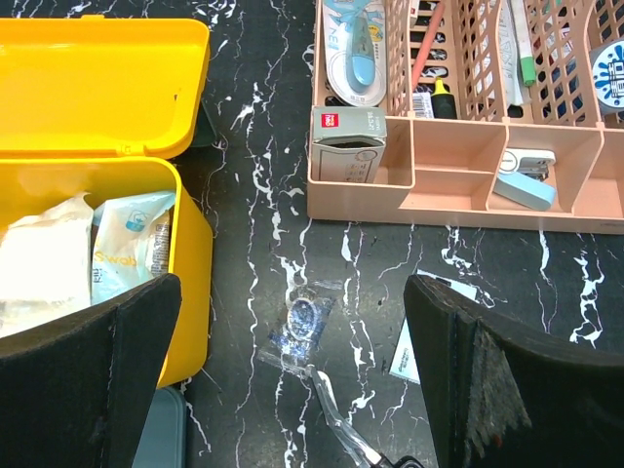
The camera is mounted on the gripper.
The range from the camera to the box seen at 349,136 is 0.28 meters.
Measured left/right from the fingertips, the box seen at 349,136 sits 0.04 meters right.
